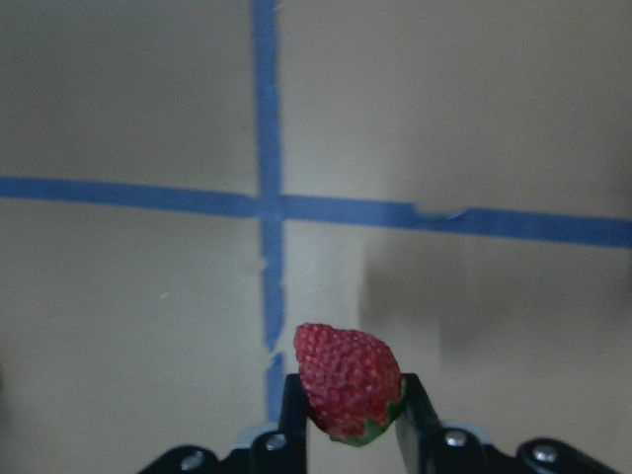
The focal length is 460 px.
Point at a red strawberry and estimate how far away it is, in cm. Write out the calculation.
Pixel: (348, 383)
Opposite edges: (333, 327), (370, 429)
Span in pixels = √((370 - 333)² + (429 - 327)²) = 109 px
Physical span ≈ 3.1 cm
Distance = focal length × physical span / span in pixels = 460 × 3.1 / 109 = 13.1 cm
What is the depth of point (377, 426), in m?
0.131
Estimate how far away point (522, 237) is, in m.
0.159
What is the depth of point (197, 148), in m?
0.180
